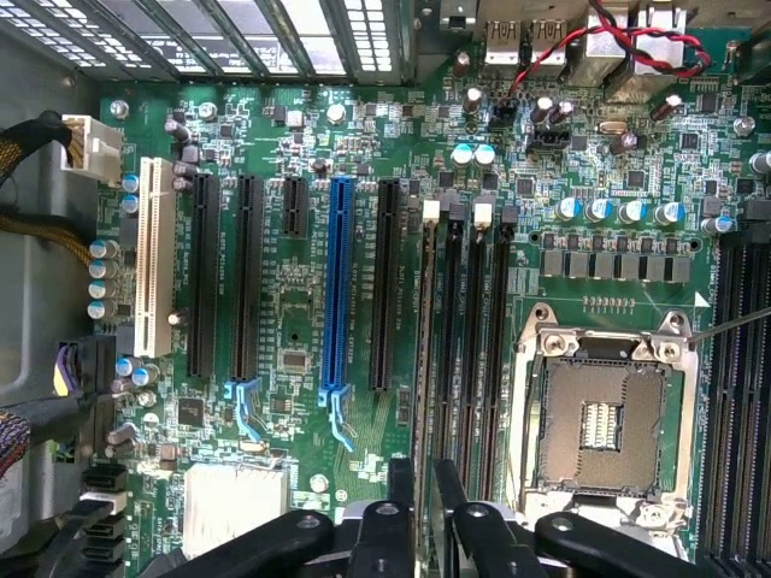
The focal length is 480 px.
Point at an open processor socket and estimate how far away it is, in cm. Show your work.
Position in the image: (598, 422)
Edge pixels: (511, 424), (693, 433)
Apparent size = √((693 - 511)² + (433 - 424)²) = 182 px
True size ≈ 7.7 cm
Depth = focal length · true size / apparent size = 480 · 7.7 / 182 = 20.3 cm
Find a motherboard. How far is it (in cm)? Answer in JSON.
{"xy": [290, 300], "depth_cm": 21.3}
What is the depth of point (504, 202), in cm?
20.5
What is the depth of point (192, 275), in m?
0.207
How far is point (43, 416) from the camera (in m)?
0.154
